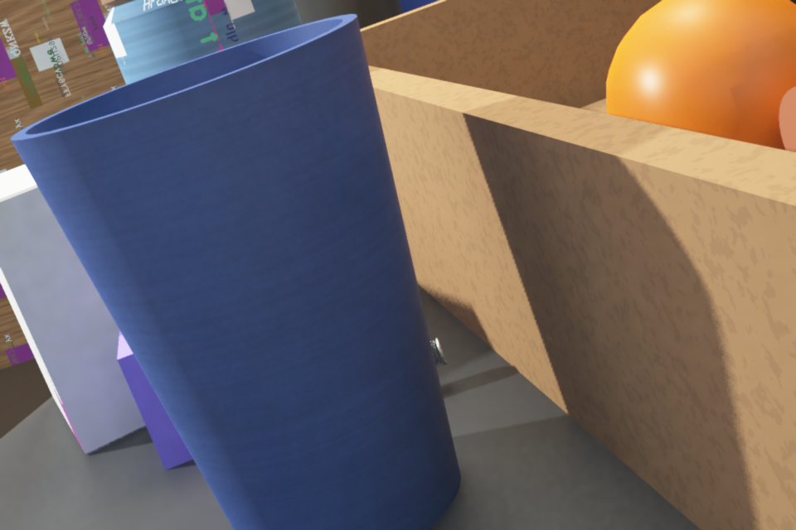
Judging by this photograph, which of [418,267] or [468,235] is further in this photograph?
[418,267]

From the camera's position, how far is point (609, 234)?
19.8 centimetres

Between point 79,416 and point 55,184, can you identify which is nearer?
point 55,184

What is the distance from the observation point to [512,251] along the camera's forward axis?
264mm

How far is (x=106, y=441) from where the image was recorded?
352mm

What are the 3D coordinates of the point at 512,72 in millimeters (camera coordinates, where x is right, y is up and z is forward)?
(56, 94, 559)

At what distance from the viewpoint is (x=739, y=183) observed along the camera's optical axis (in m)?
0.148

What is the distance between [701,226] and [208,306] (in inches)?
3.77

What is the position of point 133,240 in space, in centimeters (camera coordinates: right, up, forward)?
(-4.9, 0.4, 21.1)

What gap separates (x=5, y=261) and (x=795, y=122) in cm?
22.3

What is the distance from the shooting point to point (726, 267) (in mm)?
158

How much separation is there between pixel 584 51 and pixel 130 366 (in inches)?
13.02

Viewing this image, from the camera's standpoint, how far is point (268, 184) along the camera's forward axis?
0.208 m

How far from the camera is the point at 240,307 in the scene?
21.4cm

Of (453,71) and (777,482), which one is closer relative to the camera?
(777,482)

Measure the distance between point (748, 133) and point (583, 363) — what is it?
10.7 cm

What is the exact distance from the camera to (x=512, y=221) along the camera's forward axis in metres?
0.254

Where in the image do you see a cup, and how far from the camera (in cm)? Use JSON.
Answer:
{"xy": [263, 277], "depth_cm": 21.3}
